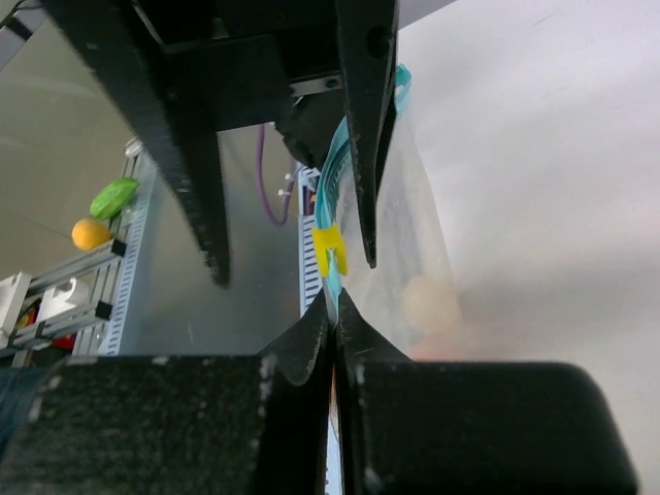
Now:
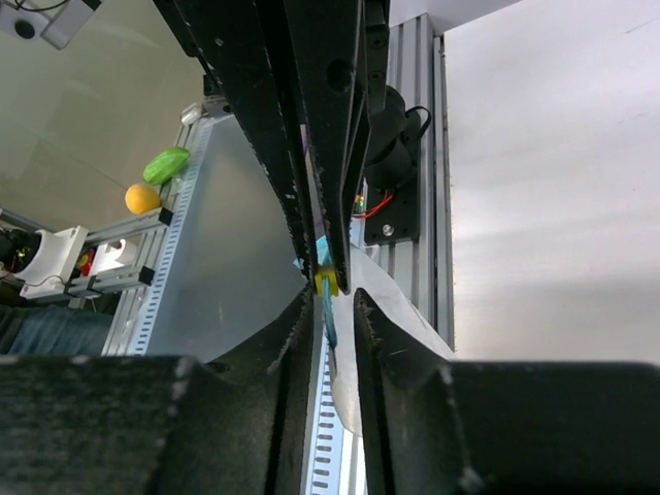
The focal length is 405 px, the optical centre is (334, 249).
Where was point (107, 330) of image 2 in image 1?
hidden
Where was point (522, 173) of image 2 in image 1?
[467, 153]
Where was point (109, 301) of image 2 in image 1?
[62, 348]
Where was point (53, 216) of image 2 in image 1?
out of view
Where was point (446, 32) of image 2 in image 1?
hidden
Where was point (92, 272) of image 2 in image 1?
[39, 319]
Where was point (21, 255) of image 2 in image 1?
out of view
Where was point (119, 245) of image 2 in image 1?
[68, 286]
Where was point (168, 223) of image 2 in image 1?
[122, 254]
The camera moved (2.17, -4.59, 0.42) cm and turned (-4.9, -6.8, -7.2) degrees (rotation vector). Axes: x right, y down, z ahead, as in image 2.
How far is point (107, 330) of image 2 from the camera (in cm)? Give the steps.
Match in image 1: hidden, so can't triangulate
Depth ≈ 74.7 cm
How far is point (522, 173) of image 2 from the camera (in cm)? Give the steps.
Match in image 1: (467, 153)
Lens distortion: small
Without the rotation = (467, 153) rotated by (4.9, 6.8, 7.2) degrees = (541, 132)
Parallax in y = 132 − 173 = -41 px
Pixels from centre = 132 − 249 = -117 px
Depth = (focal length × move down − pixels from centre × move ahead) / parallax = (405 × (-4.59) − (-117) × 0.42) / (-41) = (-1858.95 − (-49.14)) / (-41) = -1809.81 / (-41) = 44.1 cm
